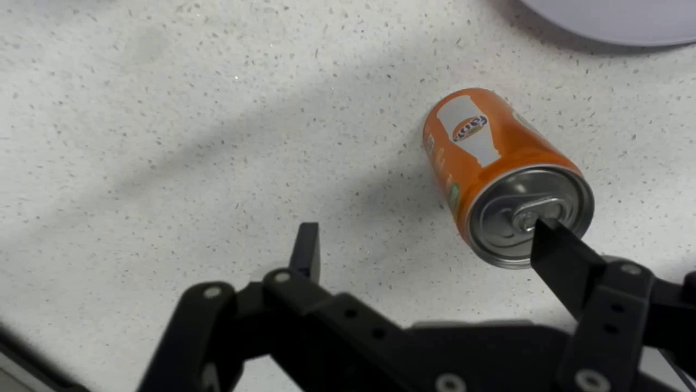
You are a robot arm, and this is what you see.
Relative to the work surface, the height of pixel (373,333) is 19 centimeters.
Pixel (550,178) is 10 centimeters above the work surface.
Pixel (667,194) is 0 centimeters above the work surface.
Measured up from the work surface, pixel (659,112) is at 0 centimeters.
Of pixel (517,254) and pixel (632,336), pixel (517,254) is lower.
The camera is 24 centimeters above the work surface.
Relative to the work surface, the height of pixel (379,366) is 20 centimeters.
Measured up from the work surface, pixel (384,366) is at 20 centimeters.
